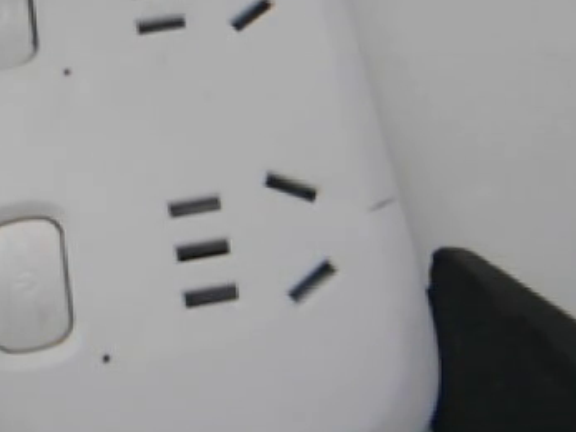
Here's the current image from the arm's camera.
### does the switch near 27,279 fall within 1 centimeter of gripper tips
A: No
B: Yes
A

